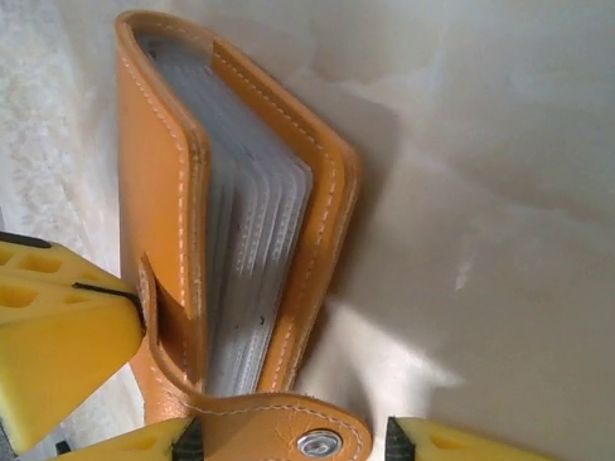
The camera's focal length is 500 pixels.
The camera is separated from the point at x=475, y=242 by 77 mm.
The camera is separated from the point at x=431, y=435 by 80 mm.
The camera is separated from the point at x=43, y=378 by 110 mm.
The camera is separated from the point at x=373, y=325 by 98 mm.
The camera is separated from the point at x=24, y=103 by 309 mm.
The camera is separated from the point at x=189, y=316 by 90 mm.
